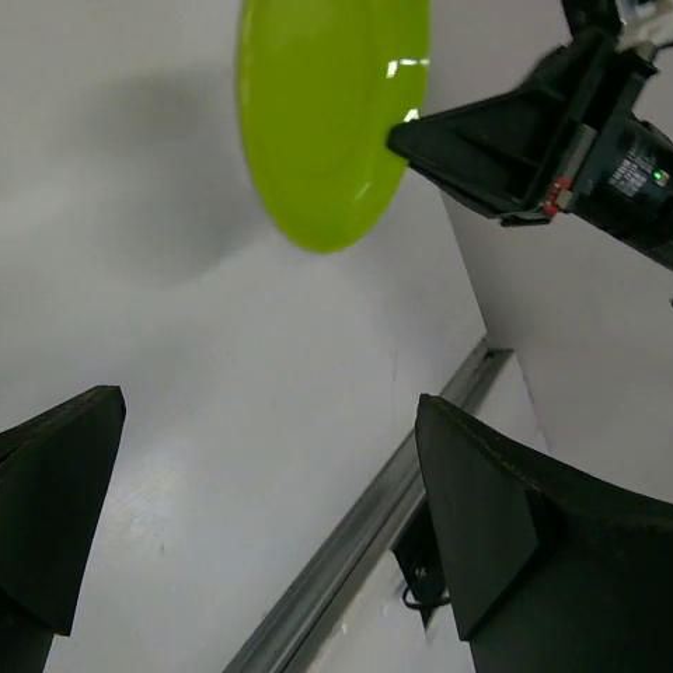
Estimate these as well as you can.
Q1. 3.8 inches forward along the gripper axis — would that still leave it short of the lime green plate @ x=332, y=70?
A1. yep

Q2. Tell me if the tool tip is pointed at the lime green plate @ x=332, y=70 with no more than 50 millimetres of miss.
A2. yep

